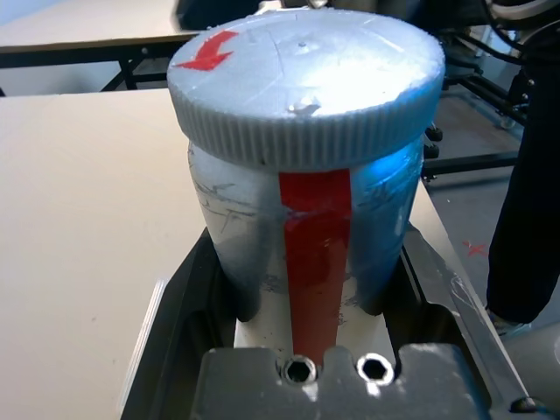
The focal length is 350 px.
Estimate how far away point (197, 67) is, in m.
0.078
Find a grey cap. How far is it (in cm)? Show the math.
Location: (298, 91)
Edge pixels: (170, 90), (440, 90)
Apparent span = 440 - 170 = 270 px
True span ≈ 5.7 cm
Distance from the camera = focal length * true span / apparent span = 350 * 5.7 / 270 = 7.4 cm
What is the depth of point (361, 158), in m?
0.070
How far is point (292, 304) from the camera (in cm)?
10.0
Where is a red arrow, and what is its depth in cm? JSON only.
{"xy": [206, 60], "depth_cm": 8.0}
